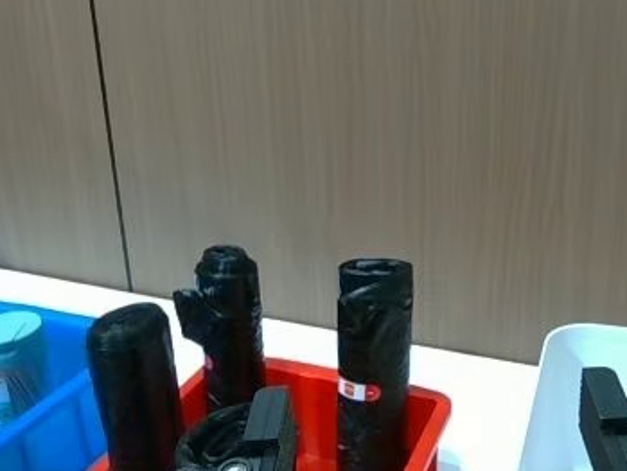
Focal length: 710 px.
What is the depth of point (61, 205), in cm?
73.4
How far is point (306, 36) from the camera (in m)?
0.60
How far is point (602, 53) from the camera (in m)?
0.52
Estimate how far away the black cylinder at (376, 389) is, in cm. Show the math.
True size ≈ 4.2 cm
Edges: (338, 389), (406, 389)
Size in the image = 406 − 338 = 68 px
Distance from the camera = focal length × true size ÷ size in the image = 710 × 4.2 ÷ 68 = 43.9 cm
